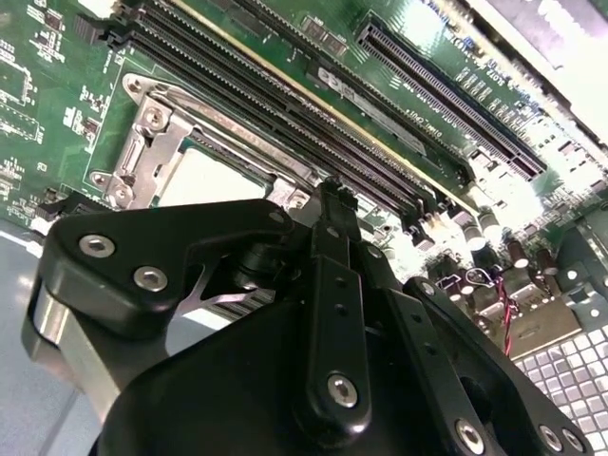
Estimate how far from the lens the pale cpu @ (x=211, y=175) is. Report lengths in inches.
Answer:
6.4 inches.
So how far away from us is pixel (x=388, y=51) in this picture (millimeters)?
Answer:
124 millimeters.
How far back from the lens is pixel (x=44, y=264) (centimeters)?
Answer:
6.9 centimeters.
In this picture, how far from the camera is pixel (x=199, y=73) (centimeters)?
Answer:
13.6 centimeters.
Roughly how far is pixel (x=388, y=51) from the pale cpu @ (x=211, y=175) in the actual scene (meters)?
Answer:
0.086 meters.
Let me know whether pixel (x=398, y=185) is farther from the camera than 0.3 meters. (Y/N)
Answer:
N.
